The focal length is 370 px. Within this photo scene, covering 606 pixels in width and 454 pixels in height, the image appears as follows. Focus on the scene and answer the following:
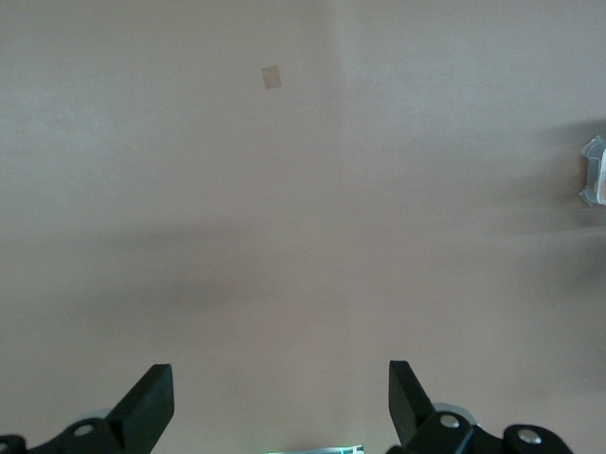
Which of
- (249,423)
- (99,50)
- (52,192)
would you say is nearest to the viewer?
(99,50)

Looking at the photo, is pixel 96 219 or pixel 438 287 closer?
pixel 96 219

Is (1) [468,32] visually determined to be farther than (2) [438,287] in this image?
No

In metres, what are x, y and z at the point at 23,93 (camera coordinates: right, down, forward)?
(-0.401, -0.196, 0.516)

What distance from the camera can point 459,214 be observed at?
0.575 metres

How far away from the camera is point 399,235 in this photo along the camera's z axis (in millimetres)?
579

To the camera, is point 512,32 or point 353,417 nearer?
point 512,32

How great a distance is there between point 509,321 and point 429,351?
5.71 inches

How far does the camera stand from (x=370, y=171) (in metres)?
0.556

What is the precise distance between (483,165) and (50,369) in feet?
2.542

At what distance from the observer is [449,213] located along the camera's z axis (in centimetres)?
57.4

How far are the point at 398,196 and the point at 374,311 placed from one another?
19.3 centimetres

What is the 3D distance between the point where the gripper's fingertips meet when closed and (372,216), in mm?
431

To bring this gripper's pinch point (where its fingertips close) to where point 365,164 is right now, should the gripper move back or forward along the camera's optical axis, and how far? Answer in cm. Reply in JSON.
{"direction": "forward", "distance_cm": 39.0}

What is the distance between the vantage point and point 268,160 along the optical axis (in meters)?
0.547

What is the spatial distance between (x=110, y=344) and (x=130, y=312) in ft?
0.226

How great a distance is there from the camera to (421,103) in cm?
53.8

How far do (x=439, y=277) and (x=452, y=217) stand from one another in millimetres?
101

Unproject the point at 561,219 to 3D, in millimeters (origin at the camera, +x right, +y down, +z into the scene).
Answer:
(410, -18, 583)

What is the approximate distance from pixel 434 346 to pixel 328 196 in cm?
31.7

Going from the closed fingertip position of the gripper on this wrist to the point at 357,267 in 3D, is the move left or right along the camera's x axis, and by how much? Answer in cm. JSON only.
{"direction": "right", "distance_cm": 9.3}

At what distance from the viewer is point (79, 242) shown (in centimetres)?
56.4

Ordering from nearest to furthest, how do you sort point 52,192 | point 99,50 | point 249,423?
point 99,50 → point 52,192 → point 249,423

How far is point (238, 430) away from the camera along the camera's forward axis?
0.644 meters

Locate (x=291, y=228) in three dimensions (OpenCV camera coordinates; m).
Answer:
(-0.023, -0.004, 0.570)

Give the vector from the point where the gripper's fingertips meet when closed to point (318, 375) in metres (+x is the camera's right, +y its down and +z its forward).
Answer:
(0.032, 0.186, 0.462)

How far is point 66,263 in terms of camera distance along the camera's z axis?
570 mm
